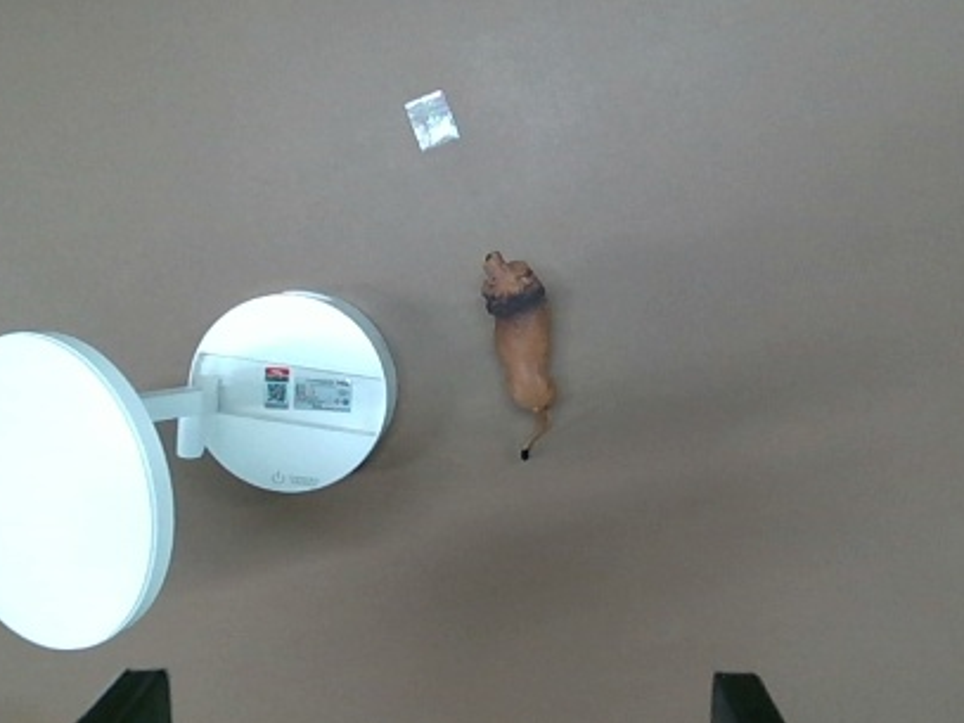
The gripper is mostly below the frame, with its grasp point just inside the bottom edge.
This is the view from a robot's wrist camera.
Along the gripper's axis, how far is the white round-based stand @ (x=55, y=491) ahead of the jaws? 16.4 cm.
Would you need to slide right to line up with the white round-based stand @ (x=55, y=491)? No.
